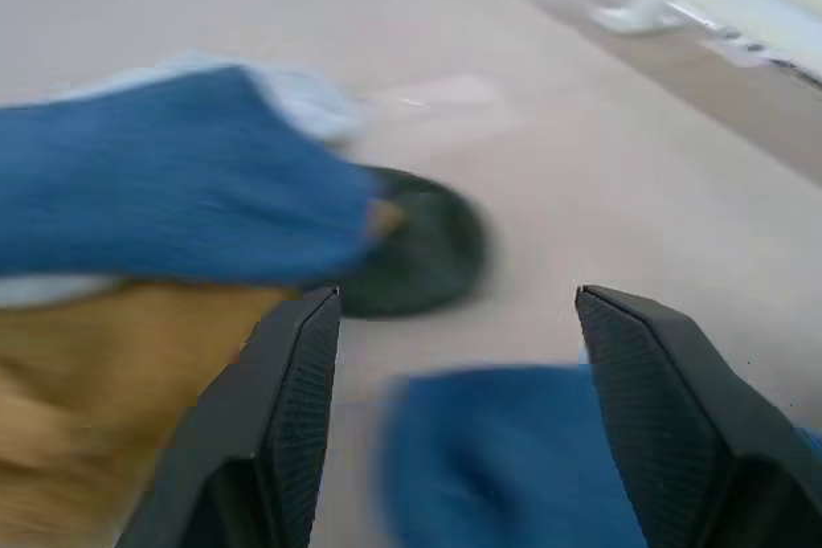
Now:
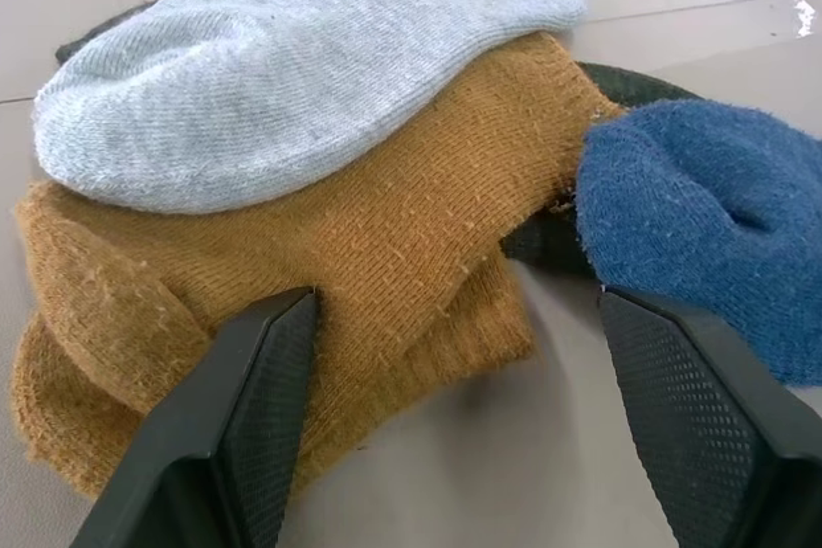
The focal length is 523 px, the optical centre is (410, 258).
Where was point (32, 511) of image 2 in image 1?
out of view
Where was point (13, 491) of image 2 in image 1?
out of view
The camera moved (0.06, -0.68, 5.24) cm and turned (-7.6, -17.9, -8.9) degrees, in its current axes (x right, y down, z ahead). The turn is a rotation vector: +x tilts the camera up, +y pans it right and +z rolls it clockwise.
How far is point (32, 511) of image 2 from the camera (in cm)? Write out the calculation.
Same point in image 1: out of view, so can't triangulate
Depth: about 8.1 cm
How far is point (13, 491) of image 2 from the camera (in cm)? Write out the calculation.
Same point in image 1: out of view, so can't triangulate
Depth: about 8.2 cm
